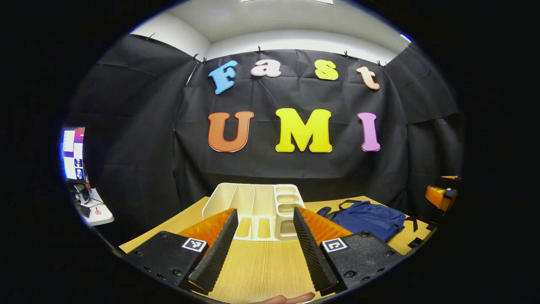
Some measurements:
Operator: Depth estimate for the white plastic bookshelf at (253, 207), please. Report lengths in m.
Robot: around 0.555 meters
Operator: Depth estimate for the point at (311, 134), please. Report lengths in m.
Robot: around 0.775 meters
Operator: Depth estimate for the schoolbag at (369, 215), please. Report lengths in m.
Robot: around 0.354 meters
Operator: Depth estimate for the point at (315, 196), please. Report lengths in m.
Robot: around 0.753 meters
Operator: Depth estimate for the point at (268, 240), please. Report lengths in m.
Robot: around 0.379 meters
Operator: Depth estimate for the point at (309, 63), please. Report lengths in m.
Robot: around 0.783 meters
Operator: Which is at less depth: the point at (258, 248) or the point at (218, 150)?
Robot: the point at (258, 248)
